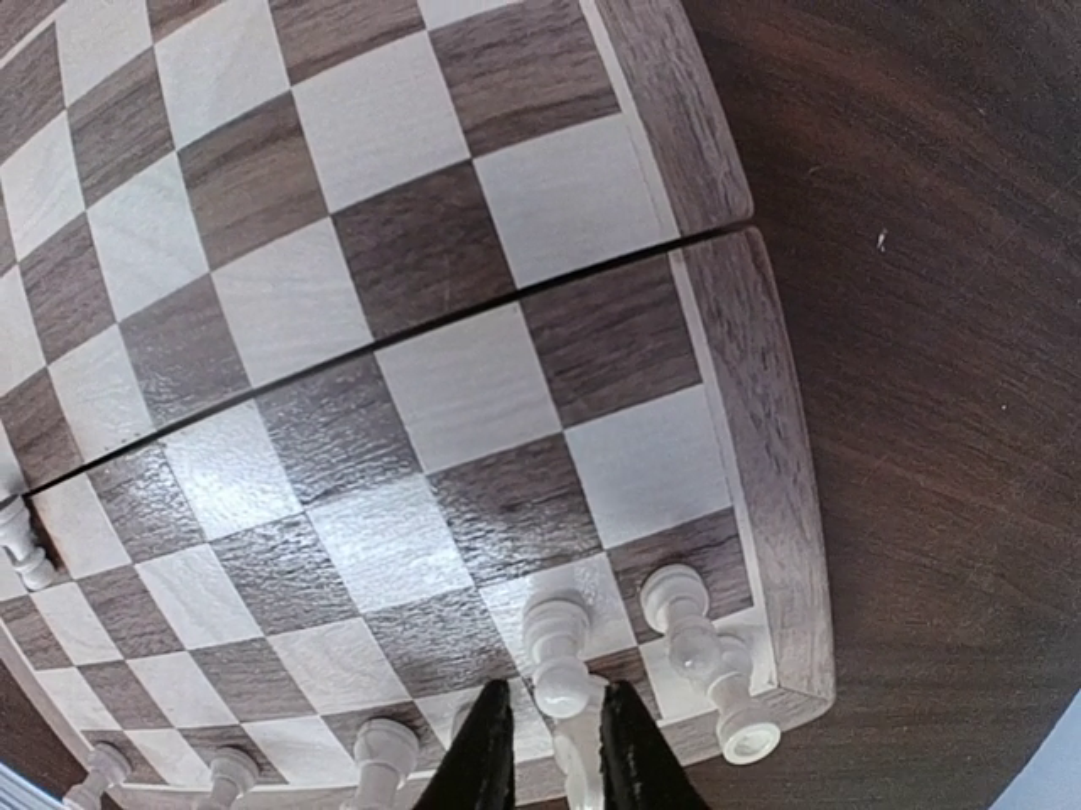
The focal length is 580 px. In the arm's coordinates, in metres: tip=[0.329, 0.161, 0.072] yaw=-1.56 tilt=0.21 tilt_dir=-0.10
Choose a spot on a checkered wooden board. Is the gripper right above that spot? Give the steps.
Checkered wooden board: at (254, 189)
Where the gripper would land: (554, 624)
Error right in the picture ≈ -0.060 m
Error up in the picture ≈ 0.096 m
Picture right, in the arm's axes = (cos(yaw), sin(yaw)) = (cos(-1.56), sin(-1.56)) = (0.011, -1.000)
Picture up, in the arm's axes = (-sin(yaw), cos(yaw)) = (1.000, 0.011)
Move = error right × picture right + error up × picture up = -0.060 × (0.011, -1.000) + 0.096 × (1.000, 0.011) = (0.095, 0.061) m
Target = tip + move = (0.329, 0.161) + (0.095, 0.061) = (0.424, 0.222) m
Length of the move = √(0.095² + 0.061²) = 0.113 m
Lined up (within 0.02 m)? 0.113 ≥ 0.02, so no
